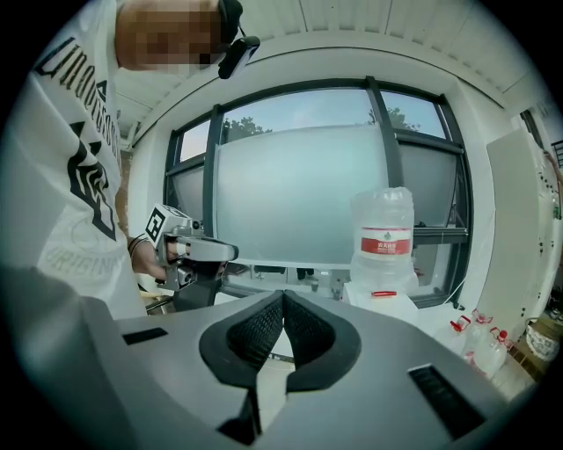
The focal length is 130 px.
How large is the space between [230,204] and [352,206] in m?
1.112

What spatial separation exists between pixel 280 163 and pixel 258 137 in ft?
1.277

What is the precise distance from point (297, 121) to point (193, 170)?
1.346m

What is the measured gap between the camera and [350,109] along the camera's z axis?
0.922m

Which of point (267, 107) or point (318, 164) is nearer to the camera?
point (318, 164)

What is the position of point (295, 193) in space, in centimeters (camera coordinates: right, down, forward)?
(10.0, -26.7, 109.9)

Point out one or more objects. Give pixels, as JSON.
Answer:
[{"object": "big water bottle", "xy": [382, 235]}]

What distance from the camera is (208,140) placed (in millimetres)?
1216

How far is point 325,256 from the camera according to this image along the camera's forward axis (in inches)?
42.78

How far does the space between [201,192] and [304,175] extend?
118.0cm

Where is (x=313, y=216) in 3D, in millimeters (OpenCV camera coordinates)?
(250, -73, 1077)

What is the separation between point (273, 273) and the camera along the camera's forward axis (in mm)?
1401

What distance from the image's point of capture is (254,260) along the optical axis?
1.265 m

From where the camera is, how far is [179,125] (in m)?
1.383

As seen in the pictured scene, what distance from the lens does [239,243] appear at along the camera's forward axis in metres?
1.291

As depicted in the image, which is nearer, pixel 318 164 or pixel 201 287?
pixel 201 287

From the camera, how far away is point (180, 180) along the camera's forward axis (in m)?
1.492
